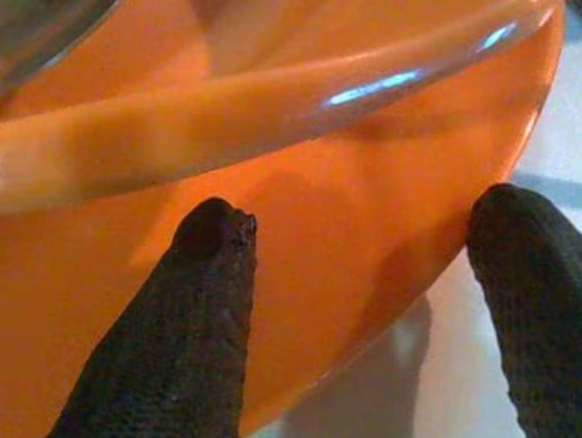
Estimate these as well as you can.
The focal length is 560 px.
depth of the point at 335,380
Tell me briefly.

Looks like 4.1 inches.

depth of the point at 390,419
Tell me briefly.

Looks like 4.0 inches.

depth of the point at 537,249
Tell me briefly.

Looks like 3.0 inches.

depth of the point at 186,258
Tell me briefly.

Looks like 3.1 inches.

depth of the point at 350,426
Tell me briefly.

Looks like 4.0 inches.

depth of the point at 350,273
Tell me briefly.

Looks like 4.1 inches.

